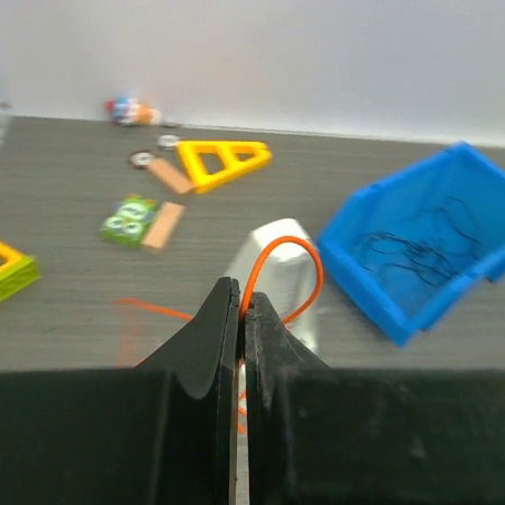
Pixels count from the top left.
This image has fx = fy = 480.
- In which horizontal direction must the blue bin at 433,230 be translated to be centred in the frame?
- Left.
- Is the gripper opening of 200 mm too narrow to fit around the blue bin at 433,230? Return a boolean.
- False
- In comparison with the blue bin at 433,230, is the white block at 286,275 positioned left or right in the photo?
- Left.
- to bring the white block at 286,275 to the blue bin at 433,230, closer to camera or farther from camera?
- Farther.
